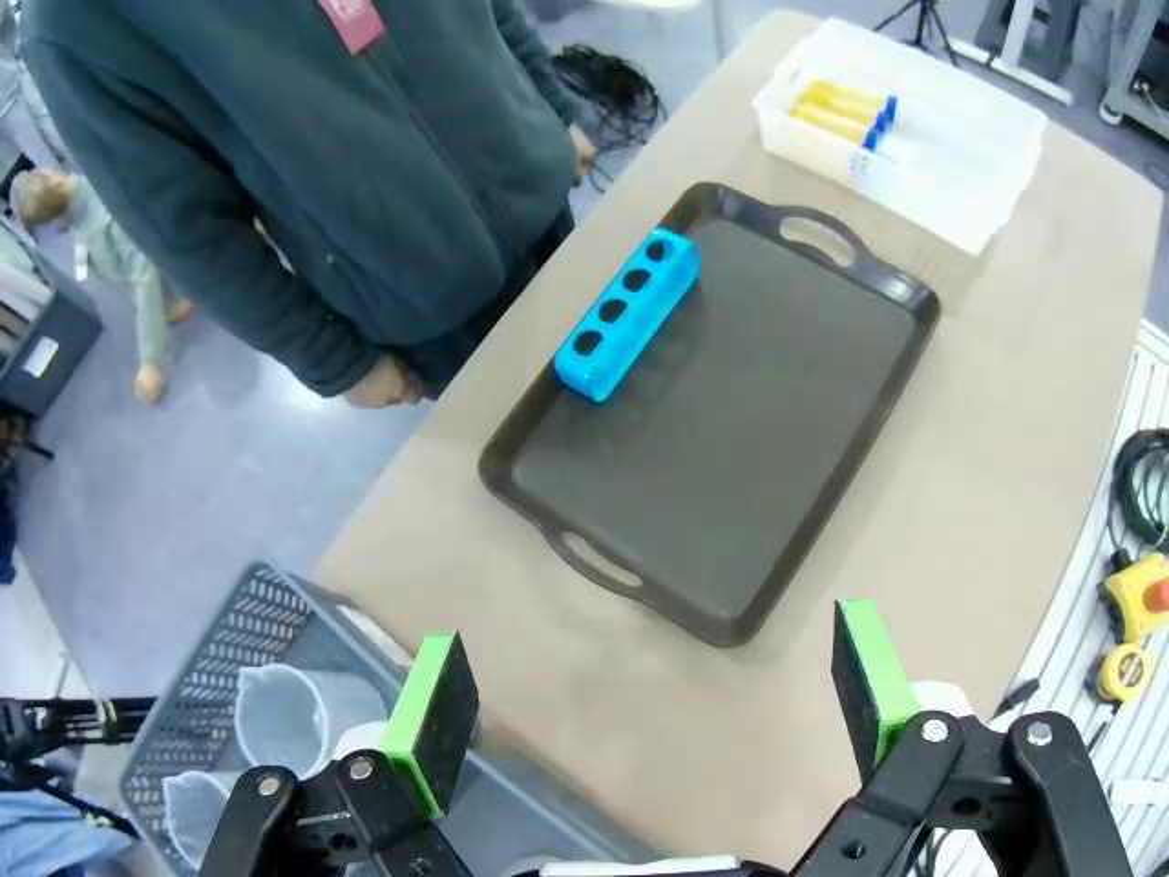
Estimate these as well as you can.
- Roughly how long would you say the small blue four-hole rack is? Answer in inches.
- 7.0 inches
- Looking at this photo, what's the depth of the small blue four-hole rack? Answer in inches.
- 22.7 inches
